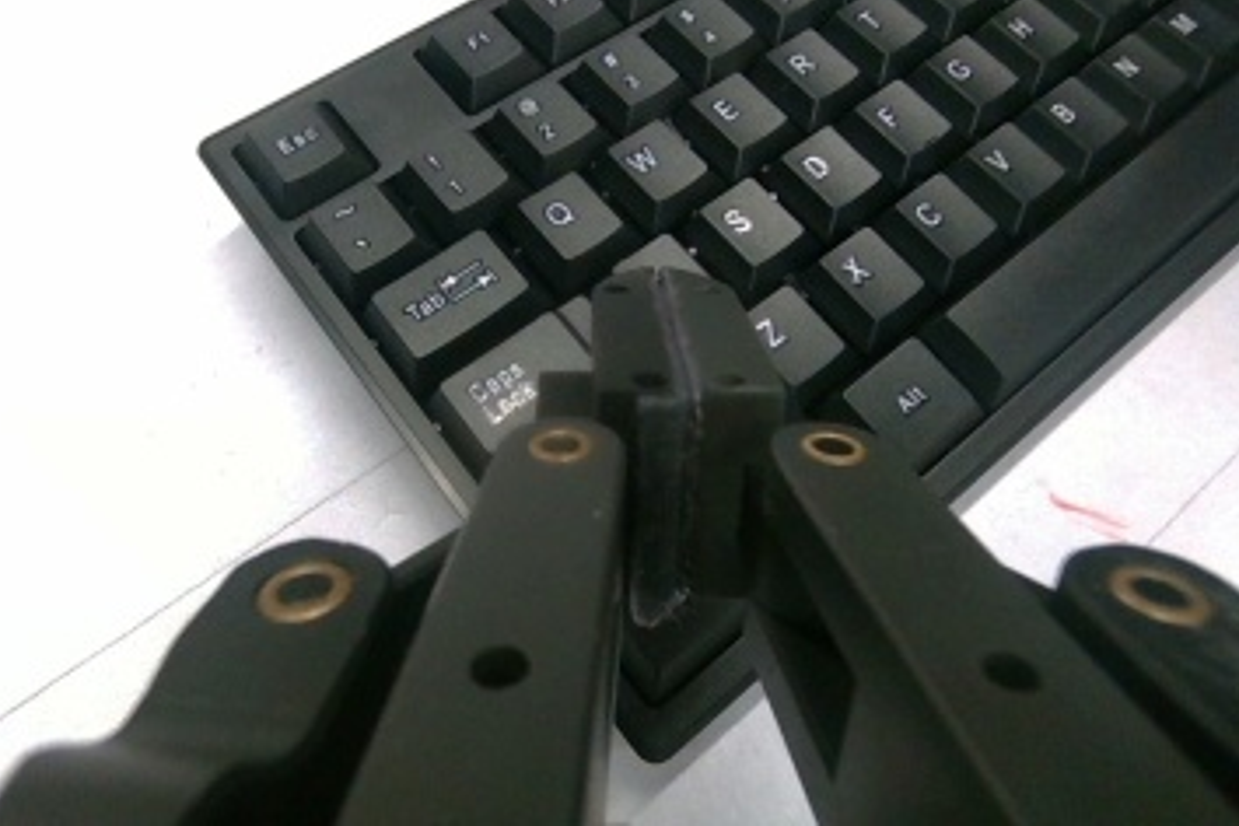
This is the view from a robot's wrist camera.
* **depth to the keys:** 13 cm
